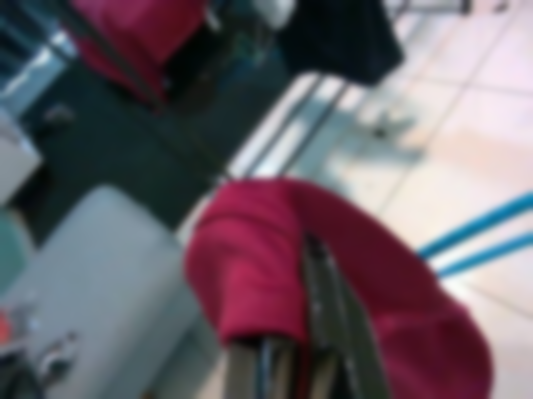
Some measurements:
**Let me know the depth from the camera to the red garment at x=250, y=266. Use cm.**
7.8 centimeters

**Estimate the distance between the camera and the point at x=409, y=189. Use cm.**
94.2 centimeters

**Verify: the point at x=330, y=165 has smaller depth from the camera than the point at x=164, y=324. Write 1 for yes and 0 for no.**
0

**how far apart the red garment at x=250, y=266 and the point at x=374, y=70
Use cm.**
92.0 centimeters

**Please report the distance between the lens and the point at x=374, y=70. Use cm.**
87.9 centimeters

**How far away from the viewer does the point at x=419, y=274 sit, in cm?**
12.6 centimeters

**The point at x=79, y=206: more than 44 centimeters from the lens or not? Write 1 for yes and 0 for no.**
1

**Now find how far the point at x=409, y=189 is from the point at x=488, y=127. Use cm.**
27.8 centimeters

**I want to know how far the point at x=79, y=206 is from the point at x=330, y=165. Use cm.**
80.3 centimeters

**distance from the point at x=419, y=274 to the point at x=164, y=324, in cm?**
77.5 centimeters

